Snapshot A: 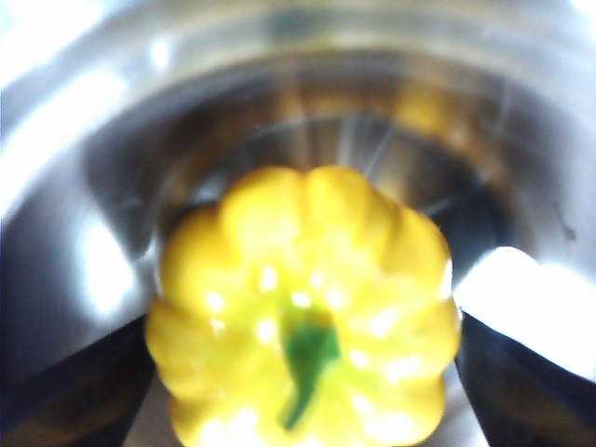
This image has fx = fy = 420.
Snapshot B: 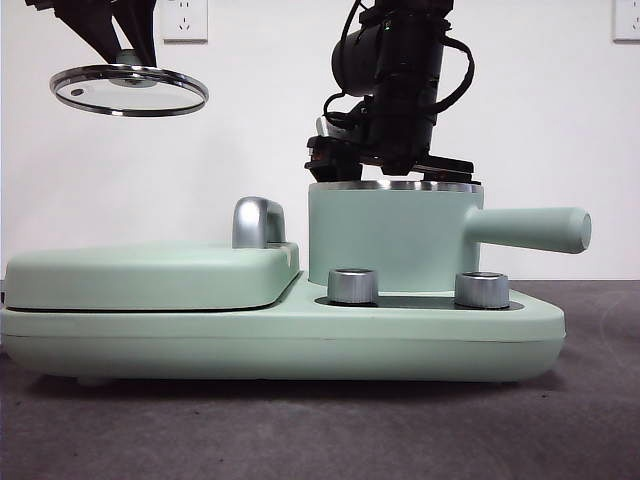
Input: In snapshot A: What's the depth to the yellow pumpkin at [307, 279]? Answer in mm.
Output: 85
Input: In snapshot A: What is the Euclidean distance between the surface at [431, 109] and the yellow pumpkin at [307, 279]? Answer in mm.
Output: 89
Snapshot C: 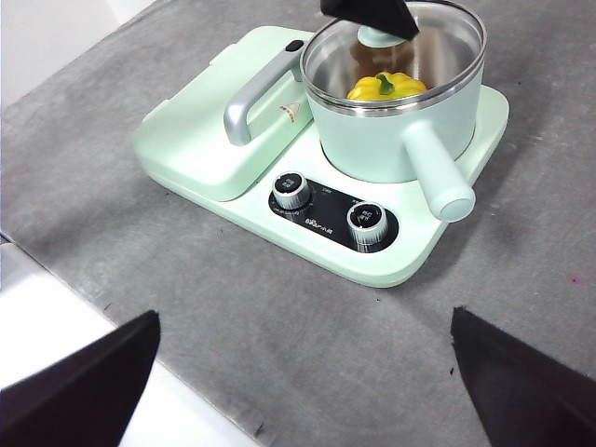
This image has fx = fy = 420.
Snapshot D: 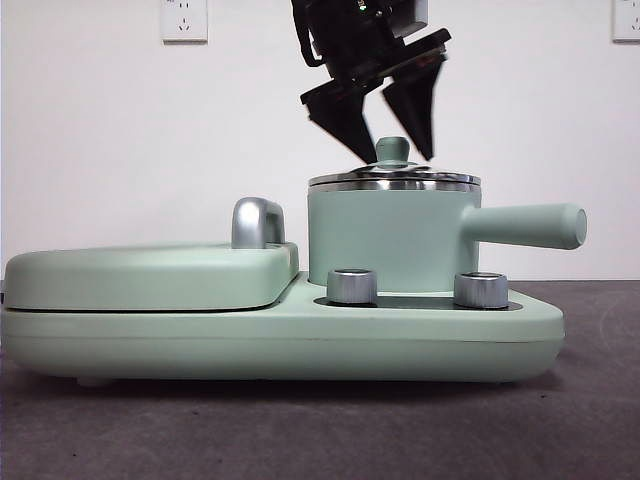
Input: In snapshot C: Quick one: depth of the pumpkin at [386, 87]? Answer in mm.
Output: 385
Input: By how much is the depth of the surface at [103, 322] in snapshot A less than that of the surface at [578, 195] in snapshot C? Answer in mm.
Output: 253
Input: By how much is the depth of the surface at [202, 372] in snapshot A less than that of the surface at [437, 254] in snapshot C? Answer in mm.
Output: 313
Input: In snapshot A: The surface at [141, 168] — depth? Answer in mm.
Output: 143
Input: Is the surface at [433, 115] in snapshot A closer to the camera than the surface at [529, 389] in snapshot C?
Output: No
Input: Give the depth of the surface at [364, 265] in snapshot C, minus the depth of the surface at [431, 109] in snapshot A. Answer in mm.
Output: 201
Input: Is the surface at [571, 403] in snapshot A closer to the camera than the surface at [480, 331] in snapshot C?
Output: Yes
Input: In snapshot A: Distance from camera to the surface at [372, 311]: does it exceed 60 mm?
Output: Yes
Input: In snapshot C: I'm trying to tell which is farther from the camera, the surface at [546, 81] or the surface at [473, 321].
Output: surface at [546, 81]
